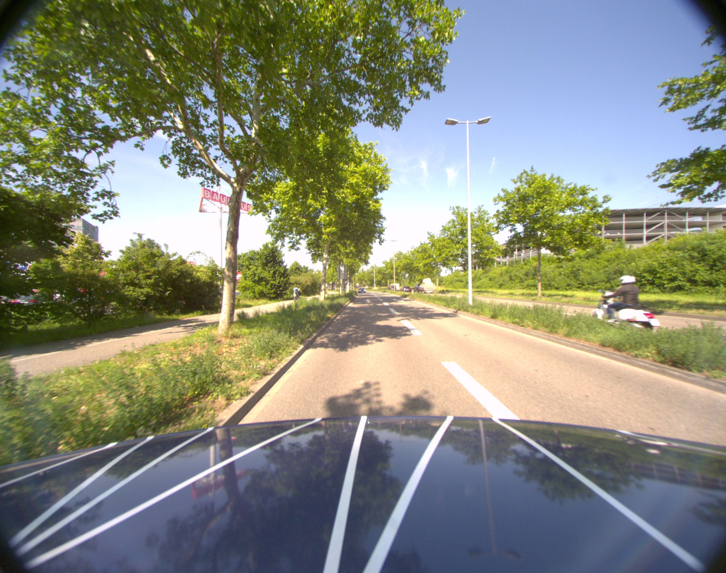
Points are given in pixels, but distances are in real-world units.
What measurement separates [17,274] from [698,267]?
39.1 m

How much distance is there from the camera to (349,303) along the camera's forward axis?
21623 millimetres

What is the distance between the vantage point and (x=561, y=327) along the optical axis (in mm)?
7068

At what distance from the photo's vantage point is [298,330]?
26.4 feet

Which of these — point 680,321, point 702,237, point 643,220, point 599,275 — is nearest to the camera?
point 680,321

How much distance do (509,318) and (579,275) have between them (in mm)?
30946

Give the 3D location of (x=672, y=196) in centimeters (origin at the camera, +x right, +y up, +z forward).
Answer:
(1073, 322, 888)

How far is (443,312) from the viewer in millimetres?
14706

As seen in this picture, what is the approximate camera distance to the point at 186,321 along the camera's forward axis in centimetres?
1292

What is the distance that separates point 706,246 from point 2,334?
42.1 m

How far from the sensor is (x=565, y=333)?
6.54 m

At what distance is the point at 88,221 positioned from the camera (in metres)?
7.14

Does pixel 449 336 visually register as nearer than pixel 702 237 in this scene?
Yes

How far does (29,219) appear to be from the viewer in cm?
714

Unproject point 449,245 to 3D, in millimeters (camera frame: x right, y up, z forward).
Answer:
(11879, 6138, 35439)

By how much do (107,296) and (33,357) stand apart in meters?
4.74

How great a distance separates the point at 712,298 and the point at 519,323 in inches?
841

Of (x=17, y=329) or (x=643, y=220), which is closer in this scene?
(x=17, y=329)

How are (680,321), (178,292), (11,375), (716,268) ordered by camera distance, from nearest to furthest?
(11,375) → (680,321) → (178,292) → (716,268)

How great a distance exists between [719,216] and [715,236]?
86.1 metres

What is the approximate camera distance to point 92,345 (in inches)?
300

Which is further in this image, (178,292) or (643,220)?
(643,220)

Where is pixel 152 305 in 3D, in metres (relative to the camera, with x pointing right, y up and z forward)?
(-10.66, -0.81, 12.81)
